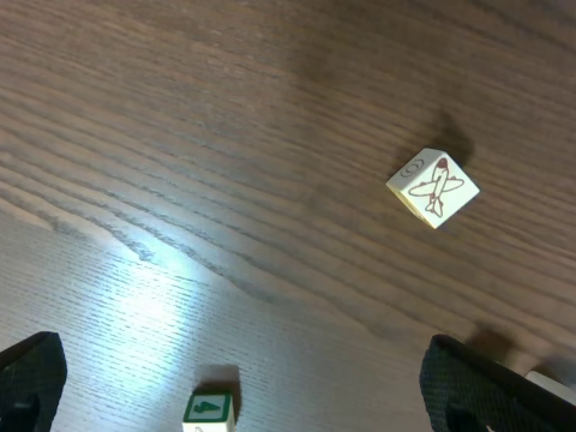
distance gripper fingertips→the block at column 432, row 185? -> Approximately 159 mm.
